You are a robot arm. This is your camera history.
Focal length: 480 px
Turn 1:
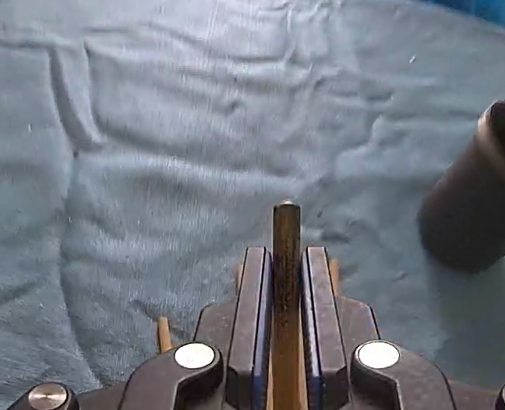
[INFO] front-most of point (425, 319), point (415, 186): Point (425, 319).
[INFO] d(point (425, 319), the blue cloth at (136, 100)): 25.7 cm.
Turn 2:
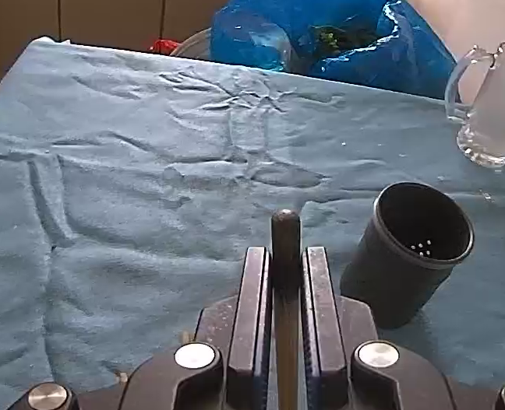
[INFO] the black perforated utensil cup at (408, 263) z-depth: 32.3 cm.
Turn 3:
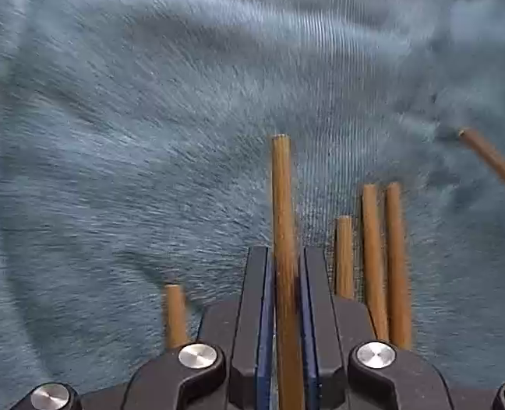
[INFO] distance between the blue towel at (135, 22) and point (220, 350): 13.0 cm.
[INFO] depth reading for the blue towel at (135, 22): 16.6 cm.
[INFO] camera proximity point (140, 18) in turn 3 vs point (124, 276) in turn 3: Point (124, 276) in turn 3.
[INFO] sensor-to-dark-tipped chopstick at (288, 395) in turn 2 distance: 13.1 cm.
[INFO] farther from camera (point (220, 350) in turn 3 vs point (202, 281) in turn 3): Point (202, 281) in turn 3.
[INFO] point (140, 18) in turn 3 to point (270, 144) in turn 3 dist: 6.8 cm.
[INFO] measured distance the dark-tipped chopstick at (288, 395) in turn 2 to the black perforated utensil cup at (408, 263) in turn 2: 21.6 cm.
